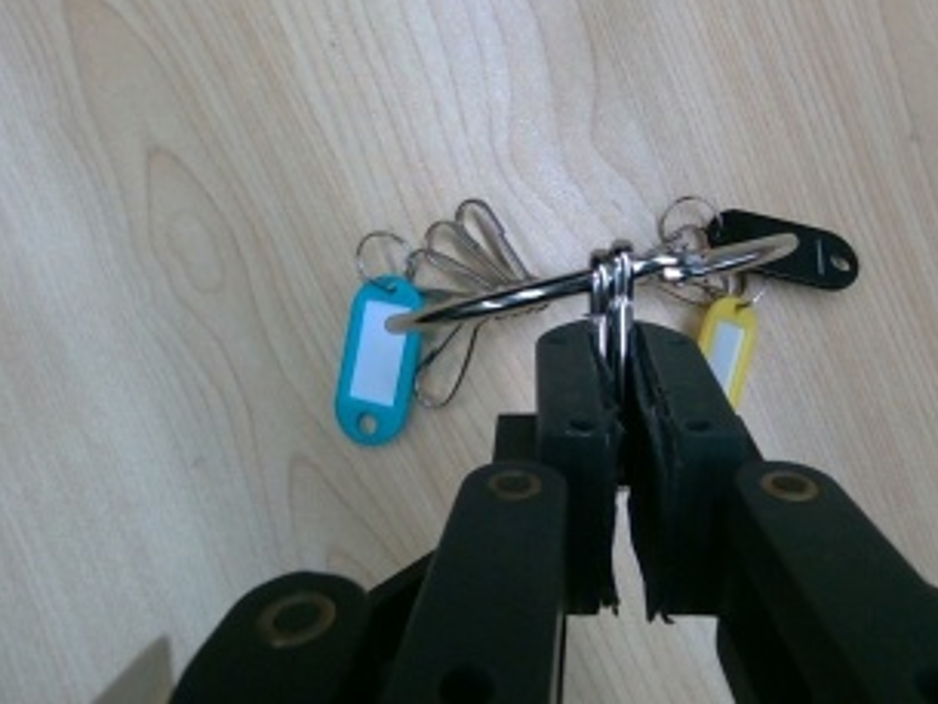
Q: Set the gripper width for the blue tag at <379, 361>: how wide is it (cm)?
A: A gripper closing on the blue tag at <379, 361> needs an opening of about 1.9 centimeters.
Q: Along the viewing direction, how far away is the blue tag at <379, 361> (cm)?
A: The z-distance from the camera to the blue tag at <379, 361> is 17.9 centimeters.
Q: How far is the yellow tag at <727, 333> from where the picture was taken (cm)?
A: Along the camera's viewing axis, the yellow tag at <727, 333> is 20.0 centimeters out.
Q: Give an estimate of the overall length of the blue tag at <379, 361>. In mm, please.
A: Based on the photo, the length of the blue tag at <379, 361> is estimated at 46 millimeters.
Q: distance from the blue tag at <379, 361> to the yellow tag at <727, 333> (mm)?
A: A string stretched from the blue tag at <379, 361> to the yellow tag at <727, 333> would measure 101 millimeters.
